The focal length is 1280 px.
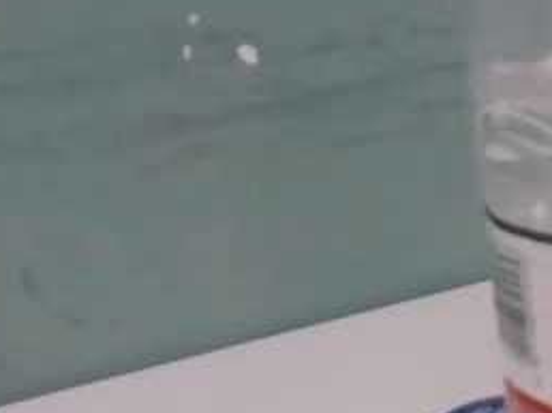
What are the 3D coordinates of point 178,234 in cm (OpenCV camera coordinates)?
(-4.1, 1.2, 54.0)

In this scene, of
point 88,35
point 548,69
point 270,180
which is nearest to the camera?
point 548,69

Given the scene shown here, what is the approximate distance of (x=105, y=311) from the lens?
0.535 m

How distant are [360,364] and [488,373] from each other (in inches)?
2.05

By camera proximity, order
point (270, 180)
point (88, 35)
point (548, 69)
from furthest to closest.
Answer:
point (270, 180)
point (88, 35)
point (548, 69)

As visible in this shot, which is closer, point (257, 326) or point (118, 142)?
point (118, 142)

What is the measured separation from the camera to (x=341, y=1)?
54.5 centimetres

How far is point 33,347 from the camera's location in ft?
1.728

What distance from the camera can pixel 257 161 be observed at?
0.547m

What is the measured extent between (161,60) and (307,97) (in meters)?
0.067

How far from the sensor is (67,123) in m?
0.511

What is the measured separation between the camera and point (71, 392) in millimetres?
531

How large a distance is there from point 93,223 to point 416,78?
15.7 cm

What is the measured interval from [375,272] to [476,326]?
0.054m

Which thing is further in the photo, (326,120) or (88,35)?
(326,120)

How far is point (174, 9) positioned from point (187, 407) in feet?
0.523

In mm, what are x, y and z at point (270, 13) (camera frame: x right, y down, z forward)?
(-2, -80, 534)

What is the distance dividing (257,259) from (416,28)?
122 mm

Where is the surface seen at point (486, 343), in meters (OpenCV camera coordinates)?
(0.086, 0.056, 0.534)

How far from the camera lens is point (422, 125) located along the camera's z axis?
573mm

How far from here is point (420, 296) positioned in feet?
1.945

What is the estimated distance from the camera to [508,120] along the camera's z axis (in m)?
0.256

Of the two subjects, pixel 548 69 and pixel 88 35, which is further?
pixel 88 35
